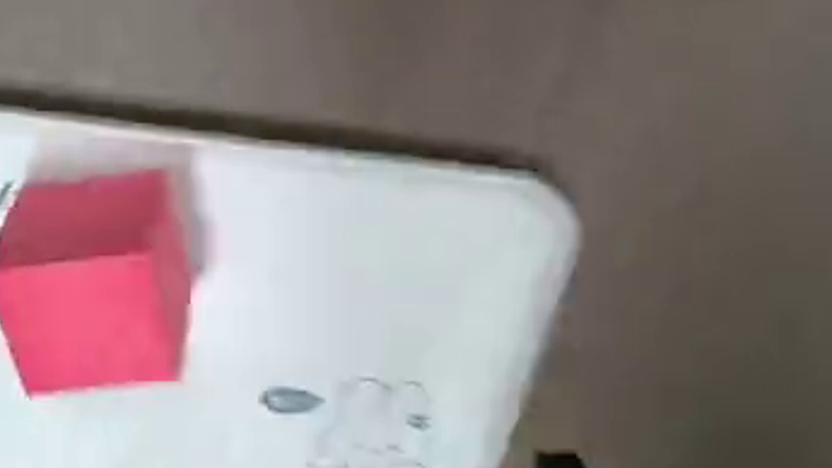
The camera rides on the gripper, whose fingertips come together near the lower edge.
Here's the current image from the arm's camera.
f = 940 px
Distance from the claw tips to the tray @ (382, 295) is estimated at 0.272 metres.
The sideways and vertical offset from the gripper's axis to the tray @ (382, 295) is 0.036 metres right and 0.043 metres down.
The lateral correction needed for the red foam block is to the left.
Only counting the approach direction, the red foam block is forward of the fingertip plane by 0.188 metres.
